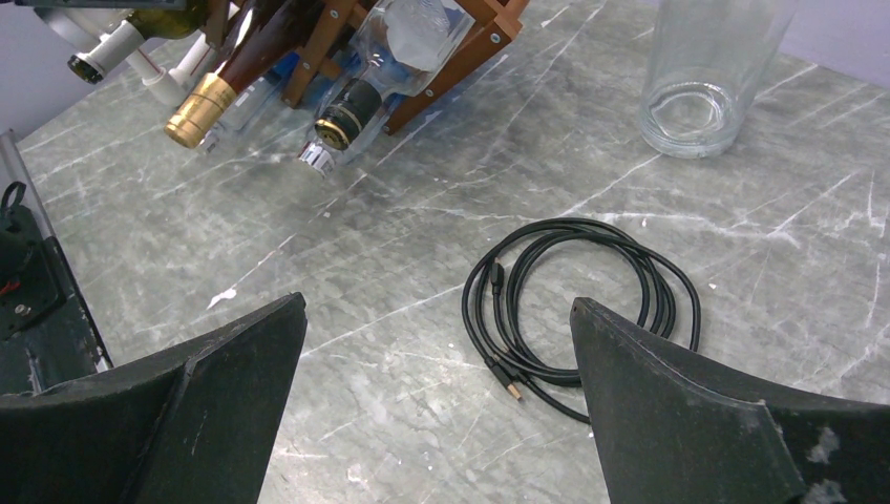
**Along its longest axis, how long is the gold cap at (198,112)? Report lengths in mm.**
66

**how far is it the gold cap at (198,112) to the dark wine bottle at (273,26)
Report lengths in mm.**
103

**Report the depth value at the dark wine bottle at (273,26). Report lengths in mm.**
407

